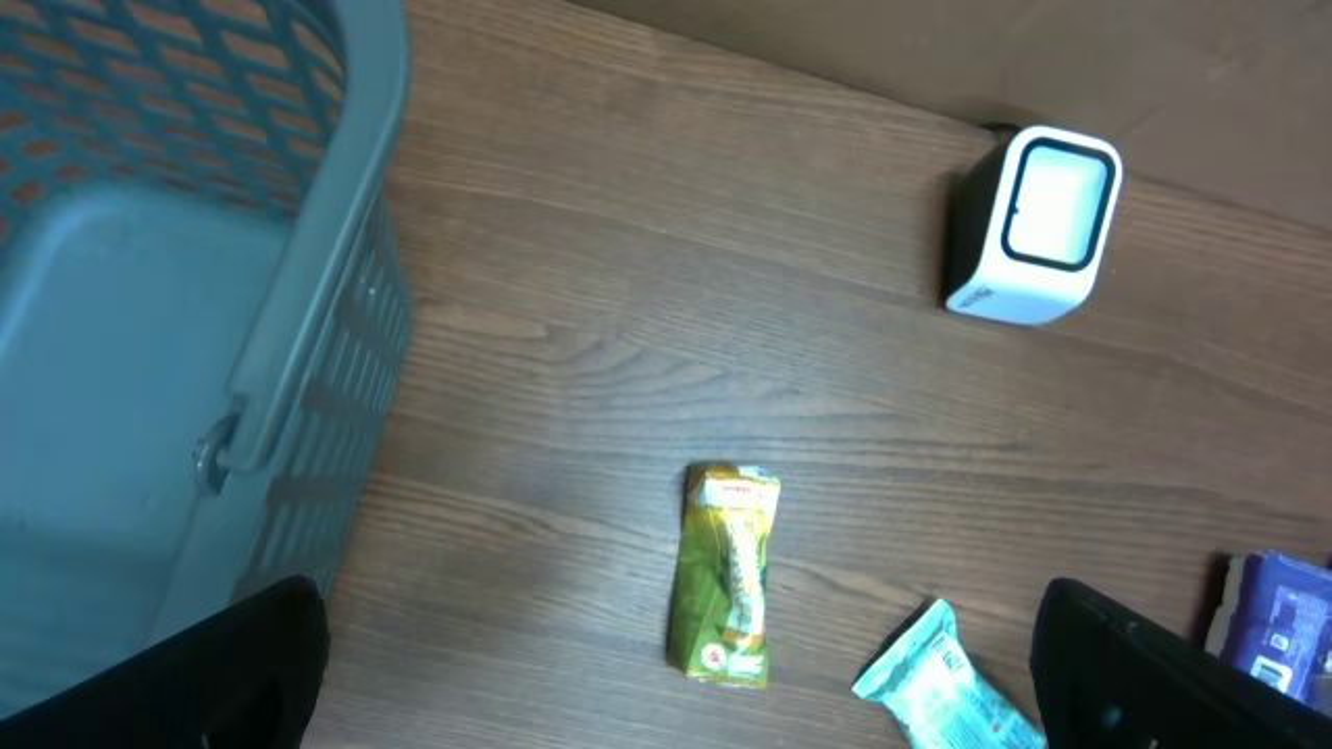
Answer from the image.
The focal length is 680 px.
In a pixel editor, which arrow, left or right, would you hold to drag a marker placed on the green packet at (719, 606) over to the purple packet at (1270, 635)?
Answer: right
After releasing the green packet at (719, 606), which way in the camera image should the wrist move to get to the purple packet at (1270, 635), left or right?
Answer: right
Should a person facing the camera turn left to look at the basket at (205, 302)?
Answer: no
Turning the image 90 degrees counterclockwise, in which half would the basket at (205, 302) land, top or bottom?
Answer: bottom
